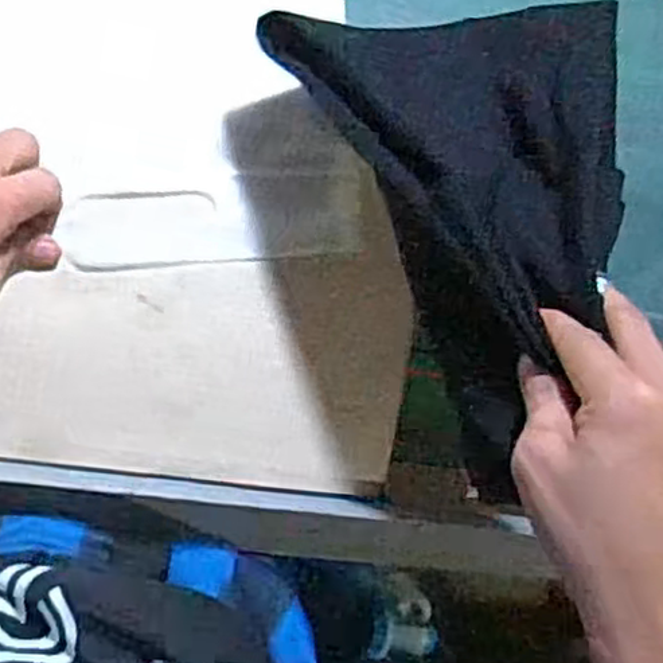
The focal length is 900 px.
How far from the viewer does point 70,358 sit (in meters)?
0.514

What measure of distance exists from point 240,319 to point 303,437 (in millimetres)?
78

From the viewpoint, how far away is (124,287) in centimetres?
52.0

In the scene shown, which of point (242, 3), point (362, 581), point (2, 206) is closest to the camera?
point (2, 206)

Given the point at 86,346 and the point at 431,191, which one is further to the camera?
the point at 86,346

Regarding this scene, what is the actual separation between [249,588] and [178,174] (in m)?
0.238

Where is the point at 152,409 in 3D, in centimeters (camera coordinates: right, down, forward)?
(-10.3, 4.4, 52.2)

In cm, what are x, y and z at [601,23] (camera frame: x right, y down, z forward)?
(15.0, -17.1, 49.1)

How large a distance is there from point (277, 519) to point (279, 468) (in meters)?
0.031

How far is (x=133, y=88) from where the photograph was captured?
20.64 inches

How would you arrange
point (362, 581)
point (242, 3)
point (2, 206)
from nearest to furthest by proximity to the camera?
point (2, 206)
point (362, 581)
point (242, 3)

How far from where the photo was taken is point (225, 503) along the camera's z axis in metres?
0.510

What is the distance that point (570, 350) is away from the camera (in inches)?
14.92

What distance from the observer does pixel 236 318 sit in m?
0.526

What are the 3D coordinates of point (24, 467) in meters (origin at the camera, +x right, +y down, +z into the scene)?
(-0.170, 0.075, 0.505)

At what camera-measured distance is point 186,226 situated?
0.526 meters

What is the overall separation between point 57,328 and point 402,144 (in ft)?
0.724

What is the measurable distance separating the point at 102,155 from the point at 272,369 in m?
0.157

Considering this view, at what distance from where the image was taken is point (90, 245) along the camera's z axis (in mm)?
518

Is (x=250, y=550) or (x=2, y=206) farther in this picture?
(x=250, y=550)

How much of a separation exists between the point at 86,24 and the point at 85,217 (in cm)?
11.1

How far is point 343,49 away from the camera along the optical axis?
466mm

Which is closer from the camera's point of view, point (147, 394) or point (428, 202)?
point (428, 202)
